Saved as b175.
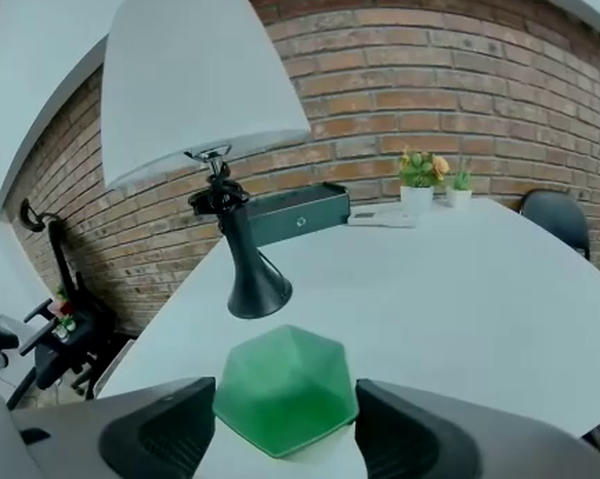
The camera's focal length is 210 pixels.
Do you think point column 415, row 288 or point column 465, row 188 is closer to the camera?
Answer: Point column 415, row 288 is closer to the camera.
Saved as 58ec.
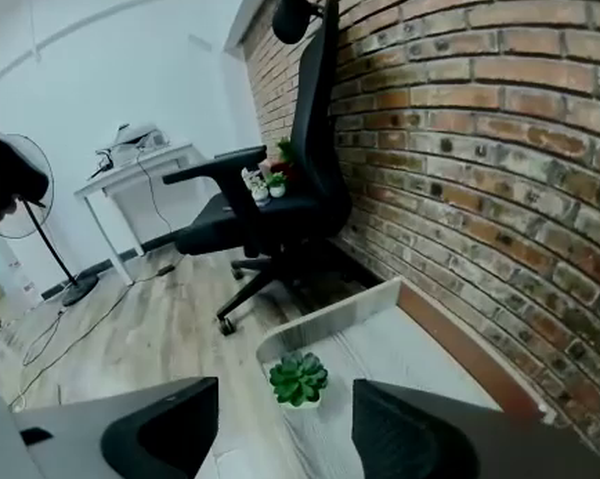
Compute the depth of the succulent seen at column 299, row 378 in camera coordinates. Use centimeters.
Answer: It's about 21.3 centimeters away.
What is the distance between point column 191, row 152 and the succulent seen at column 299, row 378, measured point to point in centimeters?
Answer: 135.6 centimeters or so.
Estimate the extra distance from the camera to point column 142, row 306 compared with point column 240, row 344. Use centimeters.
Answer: 27.6 centimeters.
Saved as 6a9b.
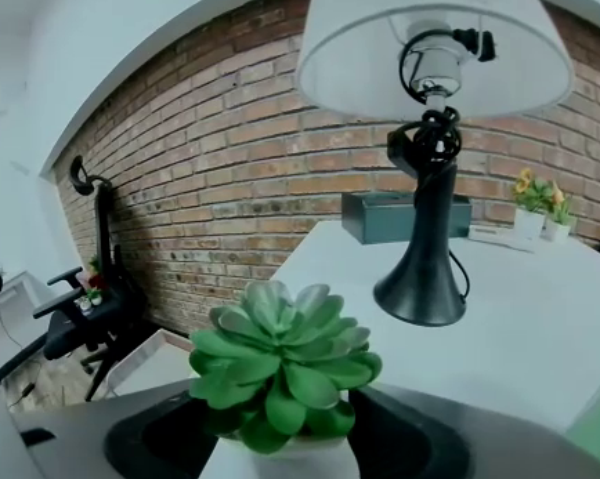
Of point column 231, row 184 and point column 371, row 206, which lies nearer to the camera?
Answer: Point column 371, row 206 is closer to the camera.
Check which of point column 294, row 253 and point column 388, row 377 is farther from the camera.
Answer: Looks like point column 294, row 253.
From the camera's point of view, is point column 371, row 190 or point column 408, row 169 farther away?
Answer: The farther one is point column 371, row 190.
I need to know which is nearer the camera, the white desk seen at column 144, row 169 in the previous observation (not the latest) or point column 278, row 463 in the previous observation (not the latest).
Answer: I'd say point column 278, row 463 in the previous observation (not the latest).
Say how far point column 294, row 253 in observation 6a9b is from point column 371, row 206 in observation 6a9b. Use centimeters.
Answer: roughly 15.7 centimeters
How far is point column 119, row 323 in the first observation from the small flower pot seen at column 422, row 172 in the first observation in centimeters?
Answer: Close to 184.5 centimeters.
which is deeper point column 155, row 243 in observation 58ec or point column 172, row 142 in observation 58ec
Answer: Point column 155, row 243 in observation 58ec is the more distant one.
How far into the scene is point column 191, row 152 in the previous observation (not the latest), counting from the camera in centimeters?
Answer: 117.2 centimeters or so.
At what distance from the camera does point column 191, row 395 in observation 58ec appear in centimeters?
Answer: The depth is 5.6 centimeters.
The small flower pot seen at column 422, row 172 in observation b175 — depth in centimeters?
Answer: I'd estimate 42.0 centimeters.
